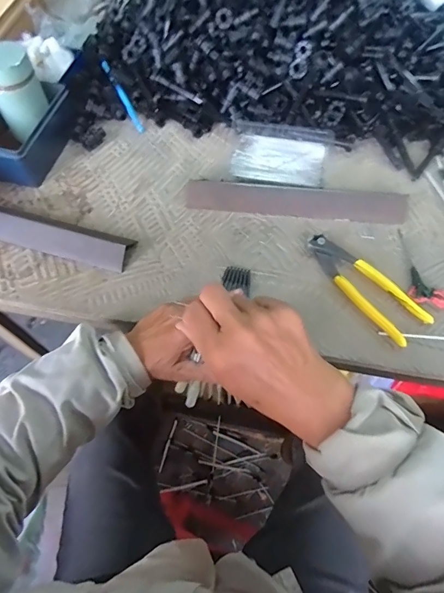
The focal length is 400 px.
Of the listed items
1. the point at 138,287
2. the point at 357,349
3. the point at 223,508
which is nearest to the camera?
the point at 357,349

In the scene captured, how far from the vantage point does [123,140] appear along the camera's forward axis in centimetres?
60.8

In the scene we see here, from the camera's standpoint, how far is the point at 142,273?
1.601 feet

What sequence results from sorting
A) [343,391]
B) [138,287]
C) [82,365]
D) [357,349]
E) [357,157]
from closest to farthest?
1. [343,391]
2. [82,365]
3. [357,349]
4. [138,287]
5. [357,157]

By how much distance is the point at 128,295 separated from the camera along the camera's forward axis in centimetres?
47.1

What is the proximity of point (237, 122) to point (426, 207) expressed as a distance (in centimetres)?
29.3

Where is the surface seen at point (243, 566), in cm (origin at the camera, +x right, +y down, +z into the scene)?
(2.4, 30.8, 45.2)

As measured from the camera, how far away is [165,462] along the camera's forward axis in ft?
3.718

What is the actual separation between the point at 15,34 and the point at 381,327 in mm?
683

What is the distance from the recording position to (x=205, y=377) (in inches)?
15.75

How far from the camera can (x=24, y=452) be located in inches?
13.49

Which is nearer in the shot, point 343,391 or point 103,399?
point 343,391

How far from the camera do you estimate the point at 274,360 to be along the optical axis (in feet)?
0.853

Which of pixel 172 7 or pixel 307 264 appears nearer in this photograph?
pixel 307 264

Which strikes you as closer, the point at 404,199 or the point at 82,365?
the point at 82,365

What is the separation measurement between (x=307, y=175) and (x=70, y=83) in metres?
0.391

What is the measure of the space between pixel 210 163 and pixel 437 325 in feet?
1.212

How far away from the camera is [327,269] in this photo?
1.574 ft

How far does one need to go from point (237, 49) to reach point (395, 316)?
45.5 cm

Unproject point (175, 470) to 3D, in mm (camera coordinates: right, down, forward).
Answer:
(-131, 493, 1125)

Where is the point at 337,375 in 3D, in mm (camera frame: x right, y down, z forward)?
(82, 56, 280)

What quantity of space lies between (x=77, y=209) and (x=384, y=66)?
494mm

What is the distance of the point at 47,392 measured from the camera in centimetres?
36.1
